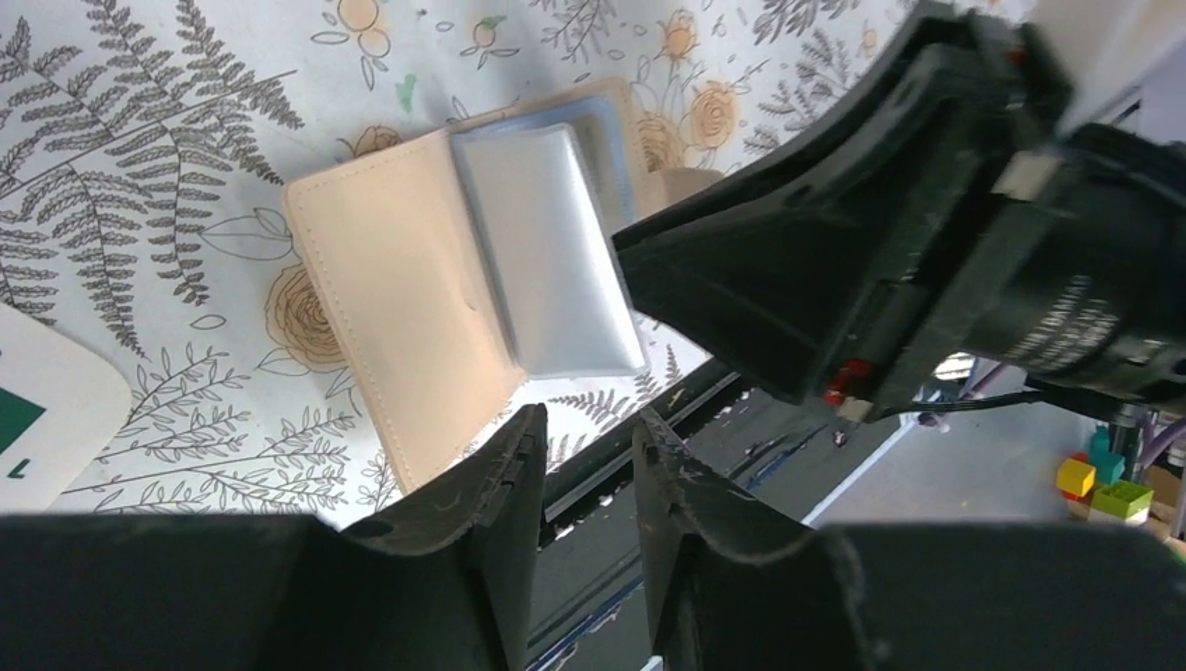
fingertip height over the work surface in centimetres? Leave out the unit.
10.3
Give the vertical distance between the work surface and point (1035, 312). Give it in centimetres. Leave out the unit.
16.0
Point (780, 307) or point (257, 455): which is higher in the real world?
point (780, 307)
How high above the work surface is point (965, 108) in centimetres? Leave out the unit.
15.5
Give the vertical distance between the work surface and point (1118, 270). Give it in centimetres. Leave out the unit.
17.1
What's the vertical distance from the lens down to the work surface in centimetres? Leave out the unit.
22.0
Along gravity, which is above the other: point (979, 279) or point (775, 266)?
point (979, 279)
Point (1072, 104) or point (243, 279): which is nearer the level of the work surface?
point (243, 279)
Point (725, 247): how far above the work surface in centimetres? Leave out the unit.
9.5
